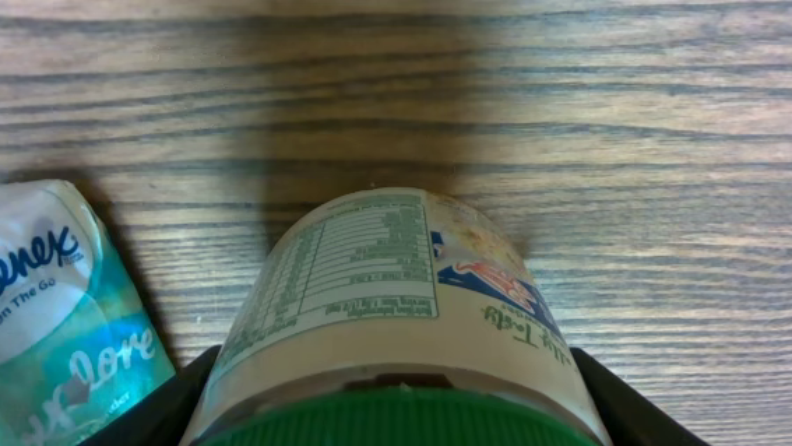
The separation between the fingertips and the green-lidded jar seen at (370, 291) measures 3.1 cm.
